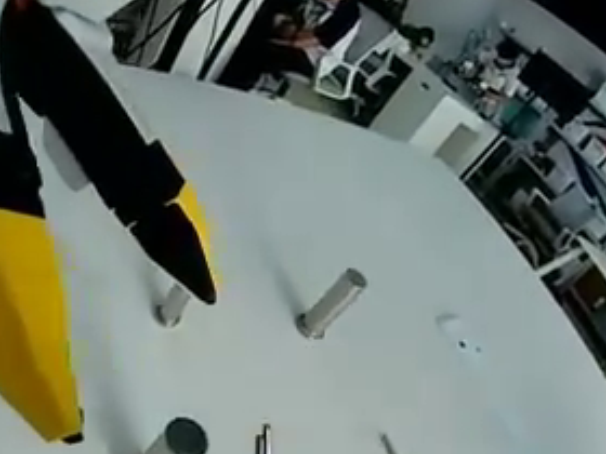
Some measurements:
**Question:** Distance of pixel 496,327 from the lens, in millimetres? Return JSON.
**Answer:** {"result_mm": 604}

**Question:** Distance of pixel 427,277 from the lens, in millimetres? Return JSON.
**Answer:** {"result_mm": 576}

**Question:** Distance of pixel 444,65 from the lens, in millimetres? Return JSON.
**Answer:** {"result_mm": 4937}

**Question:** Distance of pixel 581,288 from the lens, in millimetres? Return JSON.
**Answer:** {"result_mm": 4475}

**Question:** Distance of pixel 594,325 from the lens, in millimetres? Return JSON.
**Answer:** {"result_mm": 4269}

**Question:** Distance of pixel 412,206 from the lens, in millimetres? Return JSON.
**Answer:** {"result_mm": 743}

